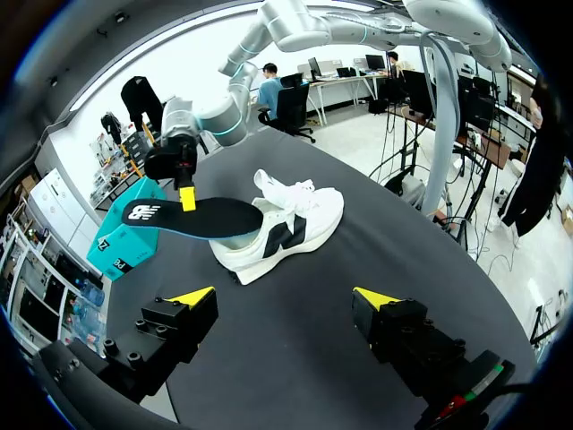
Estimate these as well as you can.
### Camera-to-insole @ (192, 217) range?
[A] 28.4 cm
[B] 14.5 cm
A

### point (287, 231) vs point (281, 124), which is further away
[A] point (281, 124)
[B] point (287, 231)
A

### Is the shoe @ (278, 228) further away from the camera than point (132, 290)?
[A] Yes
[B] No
B

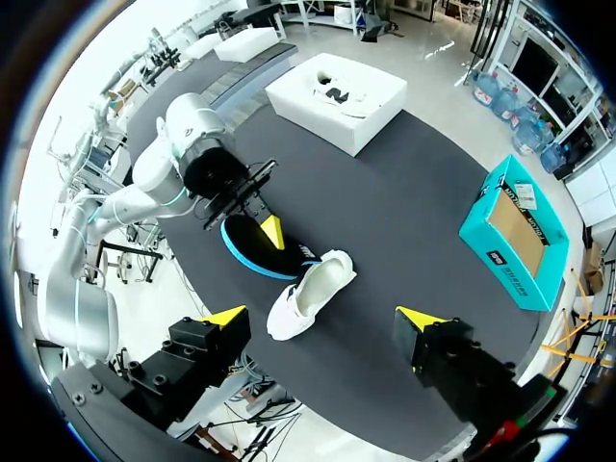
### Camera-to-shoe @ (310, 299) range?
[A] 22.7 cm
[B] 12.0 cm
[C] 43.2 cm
C

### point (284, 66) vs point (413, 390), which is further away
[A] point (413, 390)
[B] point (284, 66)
B

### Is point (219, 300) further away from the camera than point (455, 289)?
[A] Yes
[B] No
A

